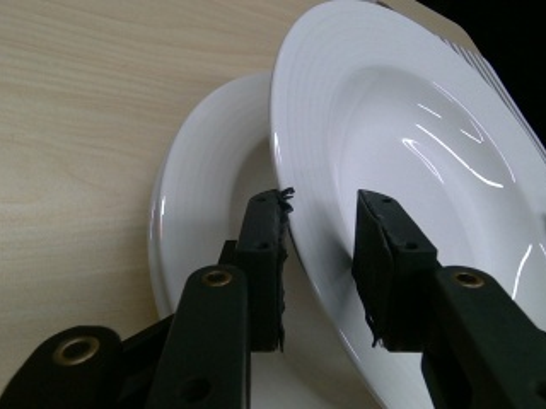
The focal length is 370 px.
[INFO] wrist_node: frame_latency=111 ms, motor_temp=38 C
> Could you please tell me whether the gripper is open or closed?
The gripper is open, with its two jaws apart.
> Quick one: depth of the spot at (99, 92)? Report lengths in cm. Number only.
19.2
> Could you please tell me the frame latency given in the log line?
The frame latency in the log line is 111 ms.
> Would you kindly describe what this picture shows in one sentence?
Two black gripper jaws are positioned on either side of the rim of a tilted white plate, which rests over another white plate on a pale wood-grain surface.
> Am I right that the top plate near (405, 145) is closer to the camera than the spot at (21, 280), or not? Write 1 for yes and 0 for no.
0
> Work out how far the spot at (21, 280) is from the top plate near (405, 145). Report lengths in cm. Number only.
18.1
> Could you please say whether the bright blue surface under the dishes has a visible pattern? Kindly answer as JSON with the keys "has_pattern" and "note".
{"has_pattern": true, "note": "The surface is not bright blue; it is pale beige with a wood-grain pattern."}
> Distance from camera: which is greater, the spot at (220, 135) or the spot at (193, 322)?
spot at (220, 135)
